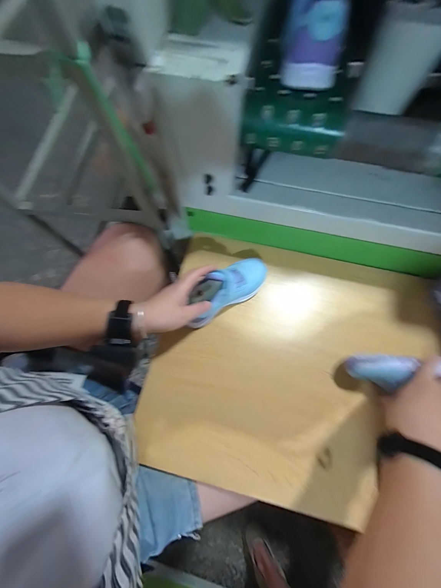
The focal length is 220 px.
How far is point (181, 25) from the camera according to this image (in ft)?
0.940

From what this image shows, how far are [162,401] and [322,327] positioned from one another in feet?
1.143

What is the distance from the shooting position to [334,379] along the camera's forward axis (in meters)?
0.409

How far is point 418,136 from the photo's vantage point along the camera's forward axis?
28.7 centimetres

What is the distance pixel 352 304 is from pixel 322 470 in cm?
31.5

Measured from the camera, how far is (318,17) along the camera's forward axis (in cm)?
23.6

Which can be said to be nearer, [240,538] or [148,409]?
[148,409]

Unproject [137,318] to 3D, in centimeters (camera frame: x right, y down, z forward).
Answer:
(-12.6, 3.8, 32.8)

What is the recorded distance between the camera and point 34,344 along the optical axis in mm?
295

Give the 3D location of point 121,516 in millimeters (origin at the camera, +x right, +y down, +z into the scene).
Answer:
(-89, 200, 193)

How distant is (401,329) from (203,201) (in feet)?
1.534

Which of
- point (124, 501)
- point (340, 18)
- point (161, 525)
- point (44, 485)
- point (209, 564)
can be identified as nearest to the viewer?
point (44, 485)

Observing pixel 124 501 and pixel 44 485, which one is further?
pixel 124 501

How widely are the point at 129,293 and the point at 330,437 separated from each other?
0.462 m

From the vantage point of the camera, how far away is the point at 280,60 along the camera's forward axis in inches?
11.82

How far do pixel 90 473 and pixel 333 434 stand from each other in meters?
0.380

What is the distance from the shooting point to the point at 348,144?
29.9cm

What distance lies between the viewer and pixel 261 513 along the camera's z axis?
0.941 meters

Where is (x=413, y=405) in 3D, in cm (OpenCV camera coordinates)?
(26.2, 15.1, 29.3)

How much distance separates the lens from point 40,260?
1.477 metres

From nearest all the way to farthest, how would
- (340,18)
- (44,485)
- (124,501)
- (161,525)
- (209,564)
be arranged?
(44,485), (124,501), (340,18), (161,525), (209,564)

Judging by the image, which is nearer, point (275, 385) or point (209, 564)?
point (275, 385)

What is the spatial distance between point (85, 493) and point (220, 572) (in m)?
1.215
